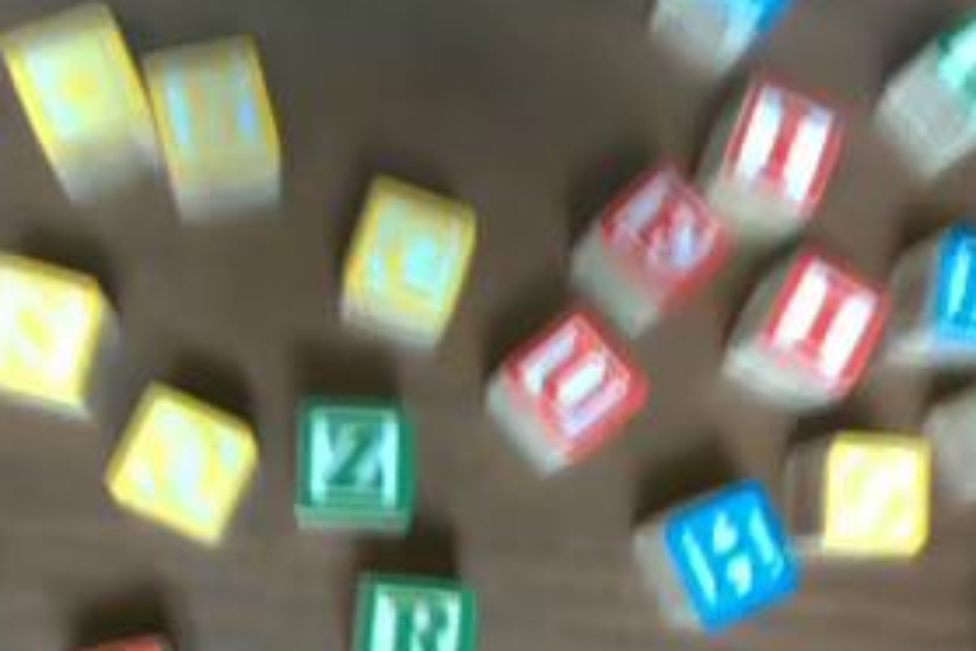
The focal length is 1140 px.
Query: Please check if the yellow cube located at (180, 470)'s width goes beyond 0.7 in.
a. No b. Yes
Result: b.
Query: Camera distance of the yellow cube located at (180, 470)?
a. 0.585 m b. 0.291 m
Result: b.
